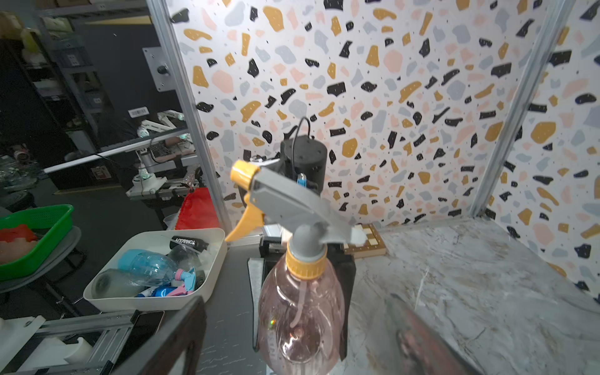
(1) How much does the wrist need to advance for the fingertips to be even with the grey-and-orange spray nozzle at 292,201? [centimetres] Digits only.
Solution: 4.5
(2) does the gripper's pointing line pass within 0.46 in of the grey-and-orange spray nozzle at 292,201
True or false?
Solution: False.
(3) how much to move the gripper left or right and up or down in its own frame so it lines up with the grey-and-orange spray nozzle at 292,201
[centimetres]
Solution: 0.3 to the left and 2.5 up
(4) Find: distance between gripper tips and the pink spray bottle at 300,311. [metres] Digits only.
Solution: 0.068
